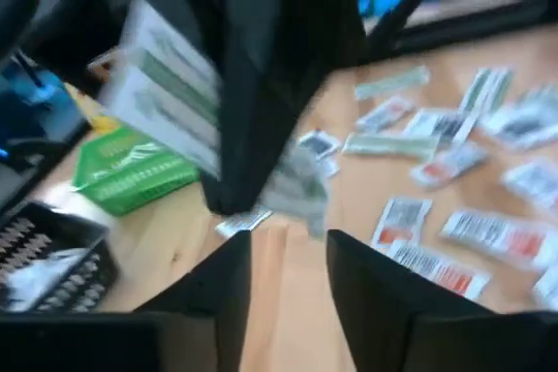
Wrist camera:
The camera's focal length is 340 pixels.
gripper-frame offset to the green strip near column 194, row 102: Left 2.7 centimetres, up 4.7 centimetres and back 0.6 centimetres.
gap fingertips the green bin near column 130, row 171: 28.1 centimetres.
